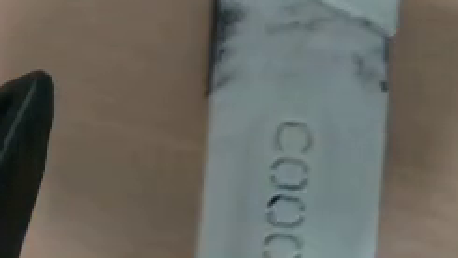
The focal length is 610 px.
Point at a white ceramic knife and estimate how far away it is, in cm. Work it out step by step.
Location: (307, 27)
Edges: (209, 88), (385, 111)
Size in the image = sqrt((385 - 209)^2 + (111 - 88)^2) = 177 px
Real size: about 4.5 cm
Distance from the camera = focal length * real size / size in the image = 610 * 4.5 / 177 = 15.5 cm
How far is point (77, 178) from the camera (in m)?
0.159
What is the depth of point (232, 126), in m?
0.156
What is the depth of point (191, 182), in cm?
16.1
